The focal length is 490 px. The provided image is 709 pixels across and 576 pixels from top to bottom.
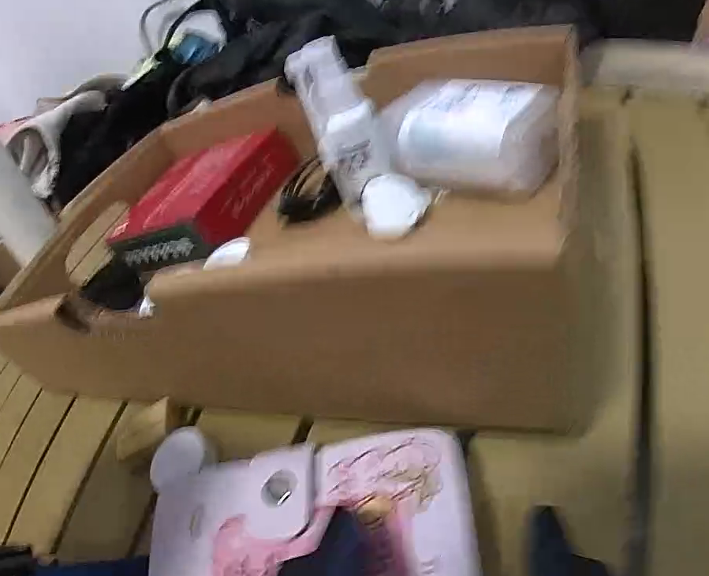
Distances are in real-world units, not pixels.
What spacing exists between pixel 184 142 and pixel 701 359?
0.372 m

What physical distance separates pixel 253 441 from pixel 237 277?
78 millimetres

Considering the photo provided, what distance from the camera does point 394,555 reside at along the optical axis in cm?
10.8

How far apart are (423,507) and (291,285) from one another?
0.066m

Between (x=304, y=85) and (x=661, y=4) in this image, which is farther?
(x=661, y=4)

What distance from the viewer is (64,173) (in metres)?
0.675

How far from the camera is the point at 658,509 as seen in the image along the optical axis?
10.4 centimetres

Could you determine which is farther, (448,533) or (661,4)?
(661,4)

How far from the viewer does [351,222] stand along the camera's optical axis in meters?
0.259

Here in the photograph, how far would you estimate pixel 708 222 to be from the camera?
0.592ft

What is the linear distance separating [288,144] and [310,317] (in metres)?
0.238

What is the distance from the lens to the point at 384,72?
280 millimetres

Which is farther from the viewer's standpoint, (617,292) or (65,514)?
(65,514)

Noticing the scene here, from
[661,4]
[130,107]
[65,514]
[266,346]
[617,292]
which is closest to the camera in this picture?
[266,346]

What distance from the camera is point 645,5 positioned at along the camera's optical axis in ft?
0.910

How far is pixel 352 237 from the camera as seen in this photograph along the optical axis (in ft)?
0.809

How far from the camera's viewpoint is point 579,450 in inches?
5.06

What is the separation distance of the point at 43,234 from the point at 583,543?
0.580m

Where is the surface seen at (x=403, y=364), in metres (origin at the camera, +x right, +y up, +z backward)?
(0.013, -0.020, -0.126)

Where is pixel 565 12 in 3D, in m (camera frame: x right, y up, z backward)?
(0.152, 0.233, -0.321)

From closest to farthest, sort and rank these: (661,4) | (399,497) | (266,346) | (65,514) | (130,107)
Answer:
(399,497) < (266,346) < (65,514) < (661,4) < (130,107)

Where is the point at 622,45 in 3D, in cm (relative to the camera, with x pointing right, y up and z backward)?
(19.9, 21.1, -31.6)

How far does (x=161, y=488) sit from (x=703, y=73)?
0.447 metres
